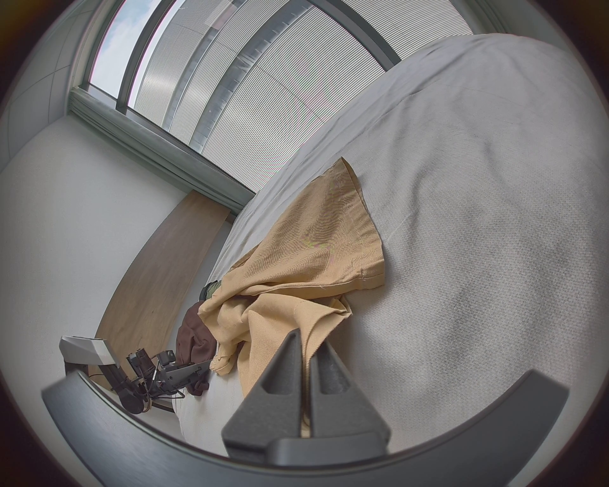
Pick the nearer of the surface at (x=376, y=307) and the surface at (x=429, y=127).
The surface at (x=376, y=307)

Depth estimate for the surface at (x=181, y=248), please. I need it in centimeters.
About 95.3 cm

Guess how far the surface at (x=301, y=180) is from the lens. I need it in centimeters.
About 47.2 cm

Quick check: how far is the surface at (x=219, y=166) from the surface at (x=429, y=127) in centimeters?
About 141.3 cm

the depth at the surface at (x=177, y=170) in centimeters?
About 104.4 cm

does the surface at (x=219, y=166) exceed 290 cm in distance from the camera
No

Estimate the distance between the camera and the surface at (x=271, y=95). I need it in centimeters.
About 82.9 cm

